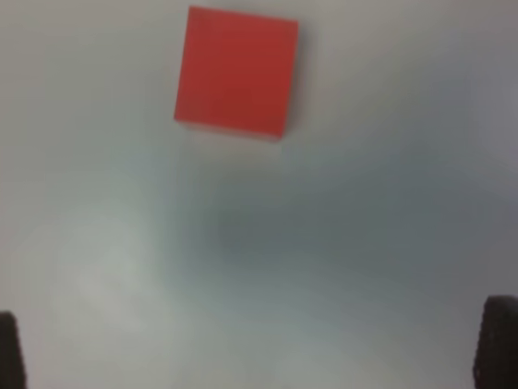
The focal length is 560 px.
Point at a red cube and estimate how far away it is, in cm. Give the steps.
Pixel: (236, 71)
Edges: (228, 130), (245, 13)
Span in pixels = √((245 − 228)² + (130 − 13)²) = 118 px
Actual span ≈ 4.0 cm
Depth = focal length × actual span ÷ span in pixels = 560 × 4.0 ÷ 118 = 19.0 cm
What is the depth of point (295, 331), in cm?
23.2
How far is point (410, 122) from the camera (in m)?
0.230
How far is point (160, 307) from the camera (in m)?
0.233
